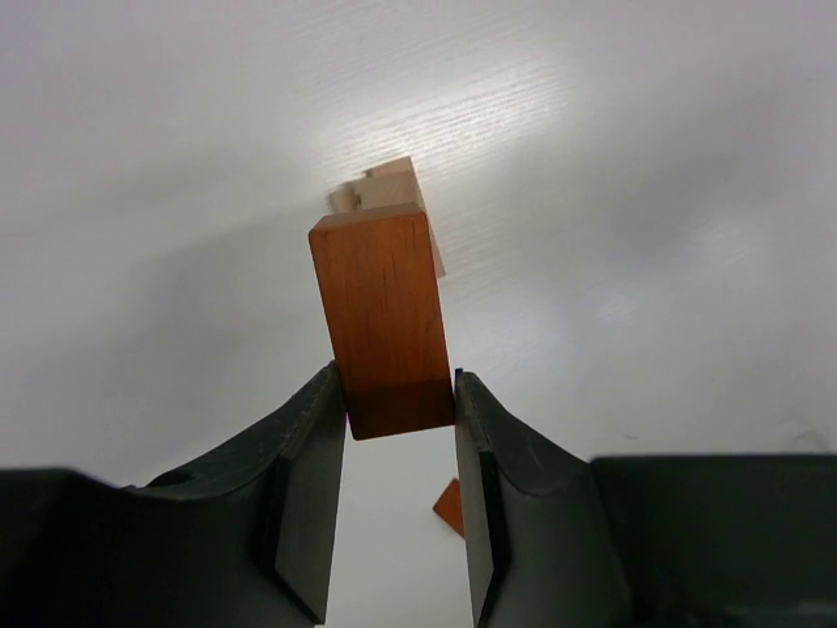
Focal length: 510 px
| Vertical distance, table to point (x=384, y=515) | 0.000 m |
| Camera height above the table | 0.315 m |
